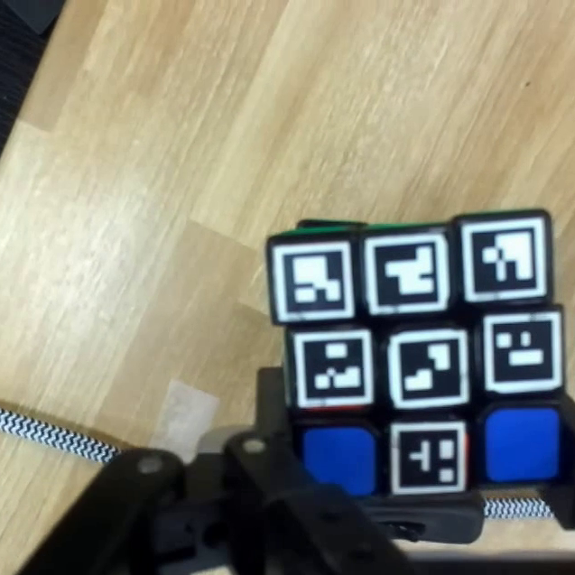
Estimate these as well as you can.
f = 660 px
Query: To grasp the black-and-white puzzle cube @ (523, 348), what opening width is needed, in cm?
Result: 1.6 centimetres
